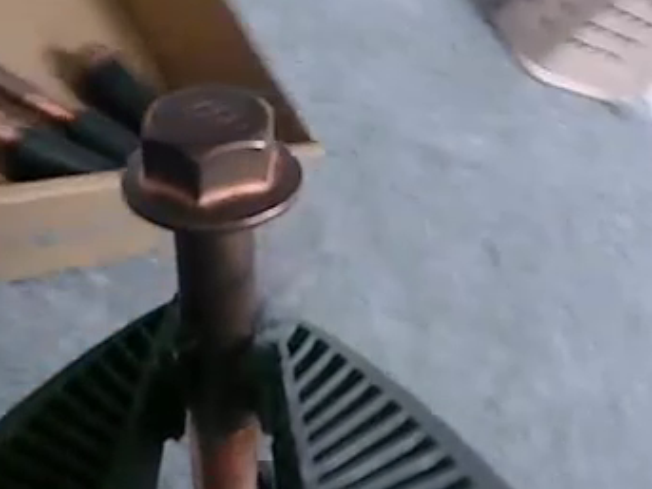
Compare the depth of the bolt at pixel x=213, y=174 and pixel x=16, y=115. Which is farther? Pixel x=16, y=115
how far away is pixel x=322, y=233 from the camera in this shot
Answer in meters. 0.373 meters
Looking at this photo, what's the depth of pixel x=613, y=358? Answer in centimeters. 45.8 centimeters
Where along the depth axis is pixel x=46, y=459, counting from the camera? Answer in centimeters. 9.7 centimeters
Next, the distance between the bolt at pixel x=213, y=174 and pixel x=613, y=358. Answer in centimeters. 39.9 centimeters
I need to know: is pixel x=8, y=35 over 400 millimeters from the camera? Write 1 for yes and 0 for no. 0
